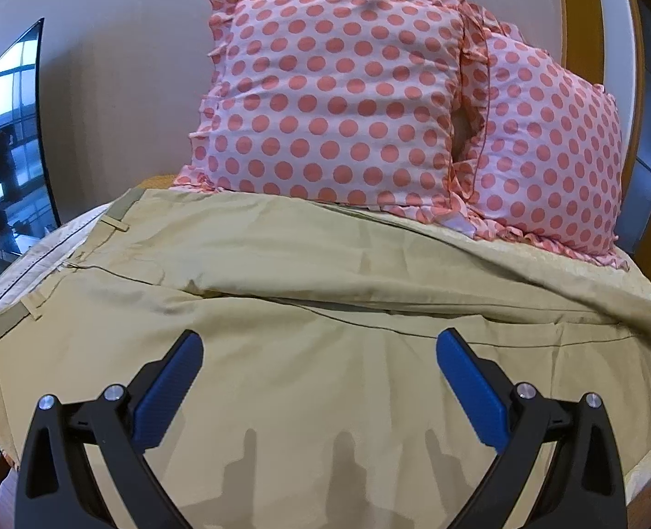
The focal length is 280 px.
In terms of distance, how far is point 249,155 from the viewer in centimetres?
38.6

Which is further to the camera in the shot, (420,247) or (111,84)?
(111,84)

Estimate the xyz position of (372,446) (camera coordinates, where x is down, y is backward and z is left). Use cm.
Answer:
(10.6, -13.8, -2.8)

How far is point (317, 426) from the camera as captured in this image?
14.8 cm

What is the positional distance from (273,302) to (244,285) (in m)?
0.028

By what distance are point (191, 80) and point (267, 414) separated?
58.8cm

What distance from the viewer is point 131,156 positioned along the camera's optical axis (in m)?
0.518

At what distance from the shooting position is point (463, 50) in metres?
0.348

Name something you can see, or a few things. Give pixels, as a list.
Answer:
- dark TV screen [0,147]

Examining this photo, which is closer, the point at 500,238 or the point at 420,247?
the point at 420,247

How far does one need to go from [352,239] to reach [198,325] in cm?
20.0

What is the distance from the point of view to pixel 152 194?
0.366 meters

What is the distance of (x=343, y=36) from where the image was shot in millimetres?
324

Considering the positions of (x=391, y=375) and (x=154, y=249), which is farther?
(x=154, y=249)

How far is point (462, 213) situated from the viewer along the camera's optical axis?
38.5 centimetres

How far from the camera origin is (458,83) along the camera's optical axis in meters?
0.369

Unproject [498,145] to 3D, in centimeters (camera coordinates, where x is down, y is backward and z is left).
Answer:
(-19.9, -38.2, -29.3)

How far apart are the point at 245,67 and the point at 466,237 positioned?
0.423m
